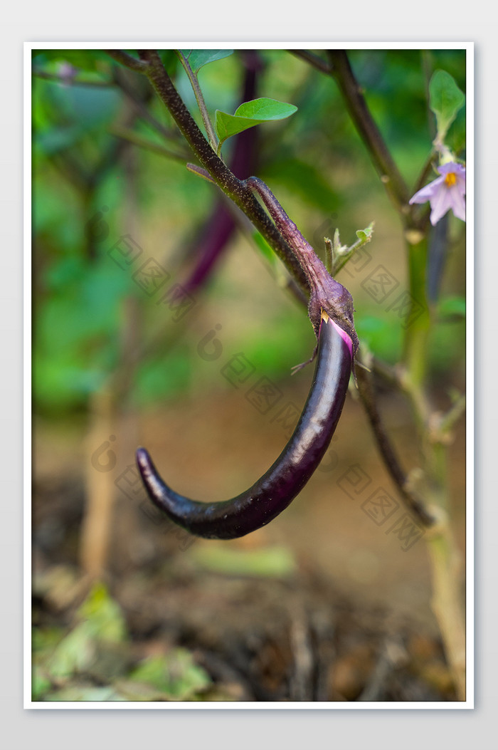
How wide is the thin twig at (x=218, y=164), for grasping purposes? 0.9 cm.
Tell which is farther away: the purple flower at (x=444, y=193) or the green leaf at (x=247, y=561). The green leaf.
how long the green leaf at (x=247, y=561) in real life 9.7 cm.
